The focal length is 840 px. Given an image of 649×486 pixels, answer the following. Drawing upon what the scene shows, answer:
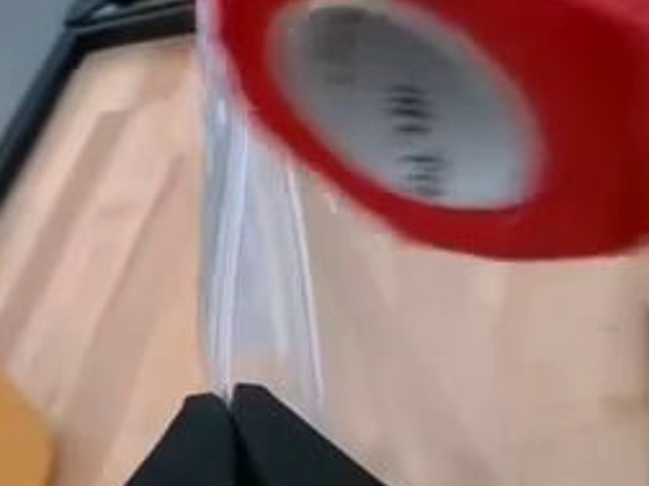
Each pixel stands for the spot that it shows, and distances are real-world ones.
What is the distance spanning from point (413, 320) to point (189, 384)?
0.12 metres

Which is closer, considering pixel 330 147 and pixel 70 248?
pixel 330 147

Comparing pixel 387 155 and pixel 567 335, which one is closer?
pixel 387 155

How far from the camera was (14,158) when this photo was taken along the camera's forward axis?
2.003 feet

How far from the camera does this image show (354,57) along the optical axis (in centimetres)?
9.4

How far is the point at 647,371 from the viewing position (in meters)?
0.36

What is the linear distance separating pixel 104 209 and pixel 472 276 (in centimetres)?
25.5

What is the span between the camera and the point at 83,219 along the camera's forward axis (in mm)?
547

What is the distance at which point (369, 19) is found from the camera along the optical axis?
85 millimetres

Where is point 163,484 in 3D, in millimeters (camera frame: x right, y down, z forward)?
(-15, 22, 75)

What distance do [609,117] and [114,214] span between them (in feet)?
1.59

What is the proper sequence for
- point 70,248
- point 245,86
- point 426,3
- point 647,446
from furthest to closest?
1. point 70,248
2. point 647,446
3. point 245,86
4. point 426,3

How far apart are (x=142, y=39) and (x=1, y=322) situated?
0.26 meters

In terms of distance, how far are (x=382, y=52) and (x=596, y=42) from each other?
23mm

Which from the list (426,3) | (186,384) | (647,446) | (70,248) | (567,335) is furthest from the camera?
(70,248)

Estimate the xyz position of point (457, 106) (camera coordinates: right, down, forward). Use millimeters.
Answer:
(13, -14, 92)

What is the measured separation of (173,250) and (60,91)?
0.24m

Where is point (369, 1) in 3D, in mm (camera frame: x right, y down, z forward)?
(4, -22, 81)

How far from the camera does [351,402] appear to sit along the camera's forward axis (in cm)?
39.2

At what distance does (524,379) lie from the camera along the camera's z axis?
0.37m

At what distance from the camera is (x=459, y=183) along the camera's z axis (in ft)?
0.33

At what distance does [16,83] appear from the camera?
2.58 meters
